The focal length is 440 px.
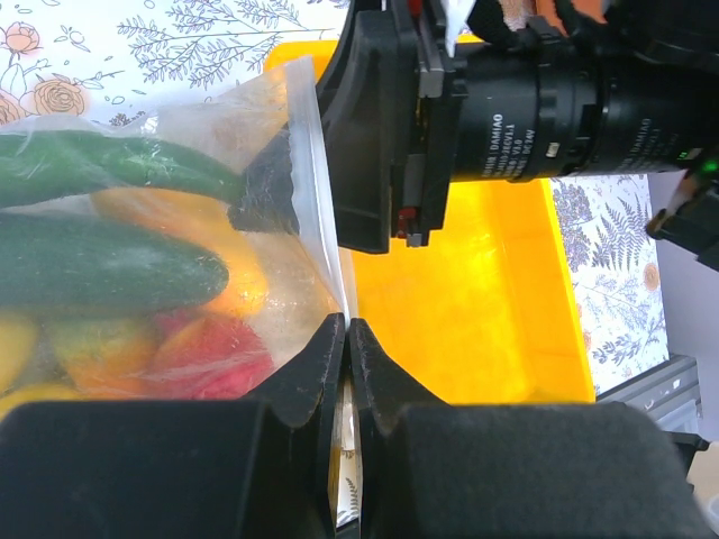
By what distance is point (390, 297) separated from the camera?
1.282 ft

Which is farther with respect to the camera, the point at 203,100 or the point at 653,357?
the point at 653,357

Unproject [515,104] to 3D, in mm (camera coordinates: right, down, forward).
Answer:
(61, -63, 163)

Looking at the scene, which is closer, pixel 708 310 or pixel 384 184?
pixel 384 184

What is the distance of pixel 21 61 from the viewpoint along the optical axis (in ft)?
0.875

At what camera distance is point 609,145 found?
0.554 feet

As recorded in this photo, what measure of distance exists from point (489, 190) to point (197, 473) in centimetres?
45.9

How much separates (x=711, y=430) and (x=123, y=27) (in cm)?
88.6

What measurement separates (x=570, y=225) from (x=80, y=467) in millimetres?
571

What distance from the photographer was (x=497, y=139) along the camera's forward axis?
16.8cm

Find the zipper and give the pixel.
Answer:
[320, 213]

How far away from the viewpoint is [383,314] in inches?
15.22

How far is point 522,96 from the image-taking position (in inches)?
6.38

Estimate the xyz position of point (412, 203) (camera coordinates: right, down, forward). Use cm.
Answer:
(2.6, -3.0, 18.8)

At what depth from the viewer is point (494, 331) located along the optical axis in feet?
1.487

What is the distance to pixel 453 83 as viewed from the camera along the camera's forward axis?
137 millimetres

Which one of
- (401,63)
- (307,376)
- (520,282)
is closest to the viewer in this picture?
(307,376)

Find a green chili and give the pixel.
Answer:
(112, 168)

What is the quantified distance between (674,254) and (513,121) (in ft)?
2.026

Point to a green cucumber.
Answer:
(90, 264)
